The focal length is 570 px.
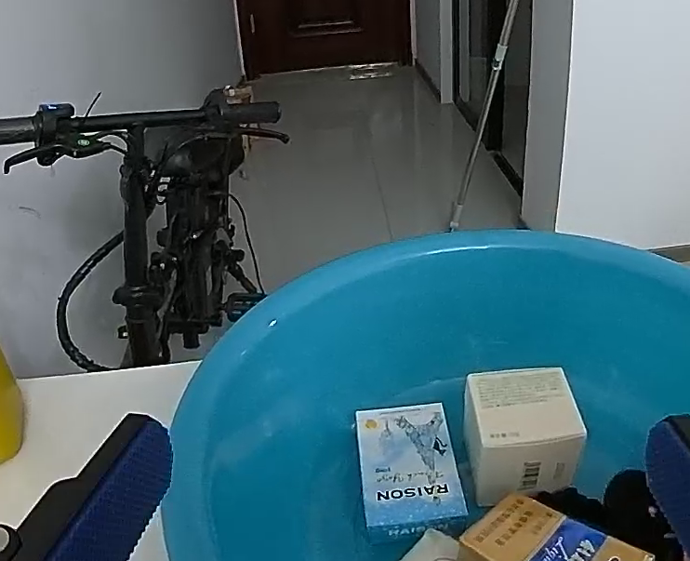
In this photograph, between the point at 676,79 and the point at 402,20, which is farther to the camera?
the point at 402,20

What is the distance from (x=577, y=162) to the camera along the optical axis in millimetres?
1478

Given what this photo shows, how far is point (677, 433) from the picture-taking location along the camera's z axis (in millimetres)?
94

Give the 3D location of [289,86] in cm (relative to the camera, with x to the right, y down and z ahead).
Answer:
(-40.2, -133.5, 377.9)

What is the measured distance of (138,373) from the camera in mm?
444

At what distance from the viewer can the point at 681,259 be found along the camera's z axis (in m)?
1.67

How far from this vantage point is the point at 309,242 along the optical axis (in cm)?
209.4

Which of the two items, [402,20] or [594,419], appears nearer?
[594,419]

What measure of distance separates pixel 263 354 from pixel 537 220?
1.58 meters

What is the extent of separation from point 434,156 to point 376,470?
241.6 centimetres

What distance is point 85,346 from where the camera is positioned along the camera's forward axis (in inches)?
50.66

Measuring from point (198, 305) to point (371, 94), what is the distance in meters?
2.53

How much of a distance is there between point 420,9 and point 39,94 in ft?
9.83

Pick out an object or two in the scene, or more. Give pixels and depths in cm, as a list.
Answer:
- white table (86,396): 42.6 cm
- basin (317,330): 35.2 cm
- bike (137,229): 79.6 cm
- mop (498,53): 150.7 cm
- white box (524,444): 28.1 cm
- Raison box (411,476): 31.3 cm

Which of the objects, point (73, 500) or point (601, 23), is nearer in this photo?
point (73, 500)

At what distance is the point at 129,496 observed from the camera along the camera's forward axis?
9.5 centimetres

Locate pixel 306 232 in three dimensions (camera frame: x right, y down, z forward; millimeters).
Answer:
(-147, -182, 2153)

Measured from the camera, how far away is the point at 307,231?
2152 millimetres
